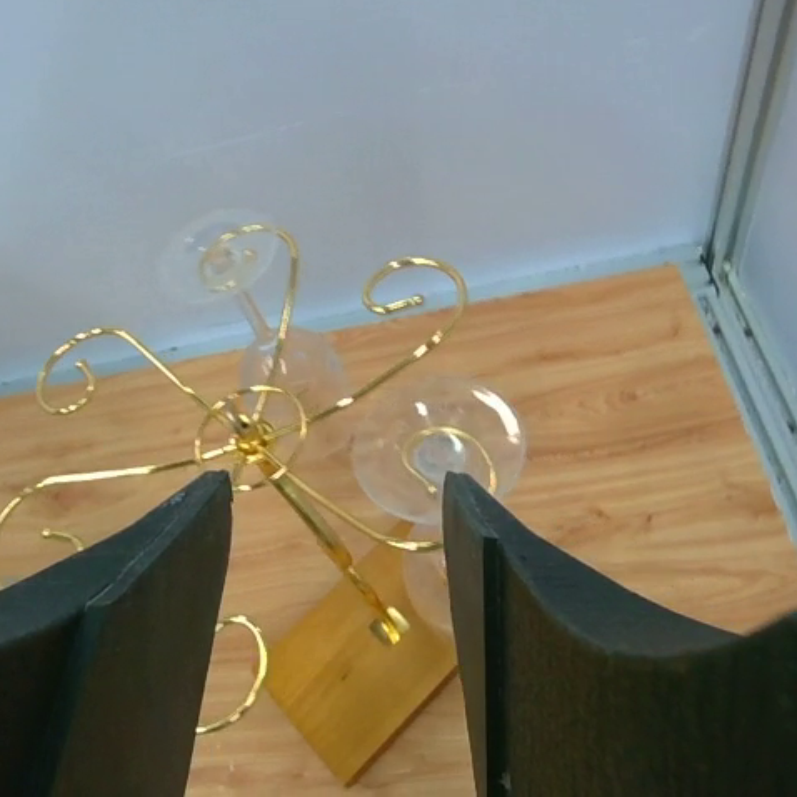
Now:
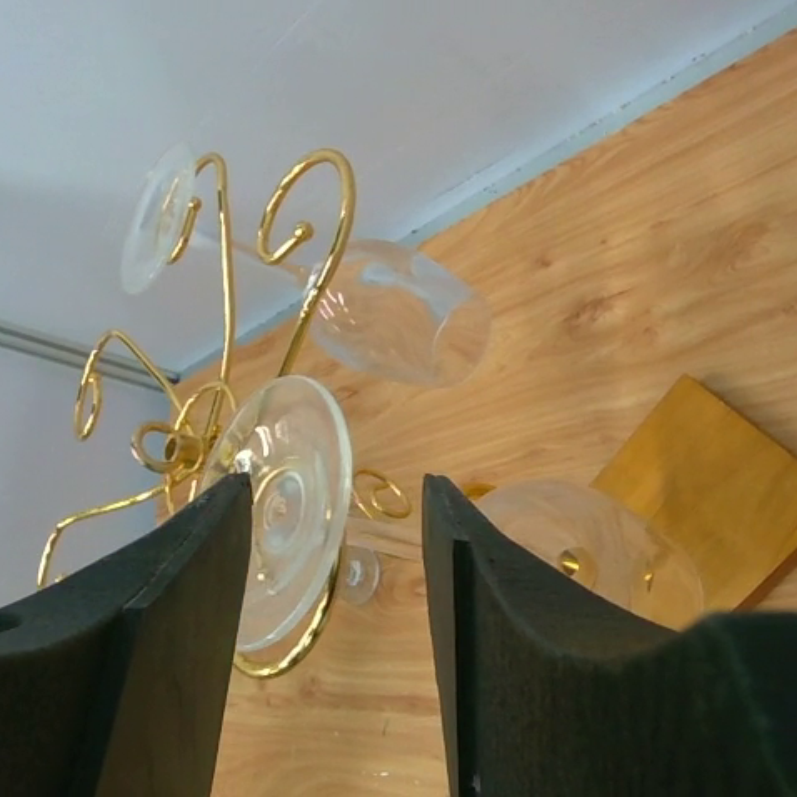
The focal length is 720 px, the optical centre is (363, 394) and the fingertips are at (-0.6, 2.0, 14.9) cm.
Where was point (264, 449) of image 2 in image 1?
[421, 422]
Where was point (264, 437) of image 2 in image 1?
[424, 412]
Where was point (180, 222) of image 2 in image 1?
[238, 267]
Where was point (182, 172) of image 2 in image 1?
[237, 230]
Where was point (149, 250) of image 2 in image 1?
[194, 278]
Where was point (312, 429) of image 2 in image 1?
[468, 412]
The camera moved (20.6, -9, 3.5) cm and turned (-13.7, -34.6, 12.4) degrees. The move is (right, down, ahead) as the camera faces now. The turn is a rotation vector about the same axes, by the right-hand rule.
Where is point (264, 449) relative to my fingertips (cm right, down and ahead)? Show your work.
Match in image 1: (421, 422)
Lens distortion: small
Without the rotation = (421, 422) rotated by (13.7, 34.6, -12.4) degrees = (942, 149)
Parallax in x = 942 − 264 = 678 px
Pixels from centre = 942 − 363 = 579 px
Depth = (focal length × move right − pixels from centre × move ahead) / parallax = (720 × 20.6 − 579 × 3.5) / 678 = (14832 − 2026.5) / 678 = 12805.5 / 678 = 18.9 cm
Right of the camera = (x − centre x) × depth / focal length = (264 − 363) × 18.9 / 720 = -2.6 cm
Down from the camera = (y − centre y) × depth / focal length = (449 − 394) × 18.9 / 720 = 1.4 cm
From the fingertips = (right, down, depth) − fingertips = (-2.6, 1.4, 18.9) − (-0.6, 2.0, 14.9) = (-2.0, -0.6, 4.0) cm
Is that point where the fingertips would close? no
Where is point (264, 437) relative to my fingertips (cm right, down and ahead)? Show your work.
Match in image 1: (424, 412)
Lens distortion: small
Without the rotation = (424, 412) rotated by (13.7, 34.6, -12.4) degrees = (945, 134)
Parallax in x = 945 − 264 = 681 px
Pixels from centre = 945 − 363 = 582 px
Depth = (focal length × move right − pixels from centre × move ahead) / parallax = (720 × 20.6 − 582 × 3.5) / 681 = (14832 − 2037) / 681 = 12795 / 681 = 18.8 cm
Right of the camera = (x − centre x) × depth / focal length = (264 − 363) × 18.8 / 720 = -2.6 cm
Down from the camera = (y − centre y) × depth / focal length = (437 − 394) × 18.8 / 720 = 1.1 cm
From the fingertips = (right, down, depth) − fingertips = (-2.6, 1.1, 18.8) − (-0.6, 2.0, 14.9) = (-2.0, -0.9, 3.9) cm
Is that point where the fingertips would close? no
